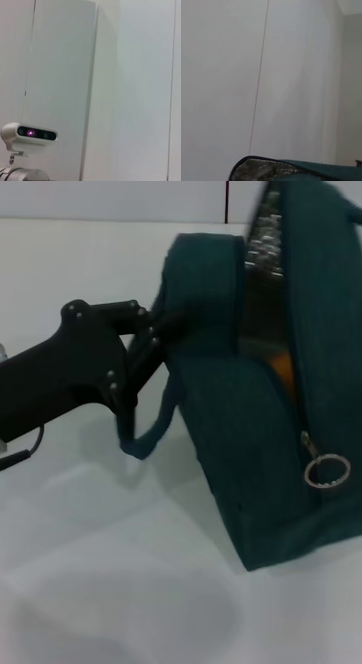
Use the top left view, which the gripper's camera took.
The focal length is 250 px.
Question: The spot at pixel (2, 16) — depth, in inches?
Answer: 50.1 inches

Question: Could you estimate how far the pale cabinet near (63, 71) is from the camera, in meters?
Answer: 1.332 meters

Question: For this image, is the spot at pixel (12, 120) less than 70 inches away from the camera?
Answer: yes

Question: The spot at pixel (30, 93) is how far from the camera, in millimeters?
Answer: 1282 millimeters

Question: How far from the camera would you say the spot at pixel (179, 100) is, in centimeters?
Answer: 63.5 centimeters

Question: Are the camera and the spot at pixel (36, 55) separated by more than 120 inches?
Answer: no

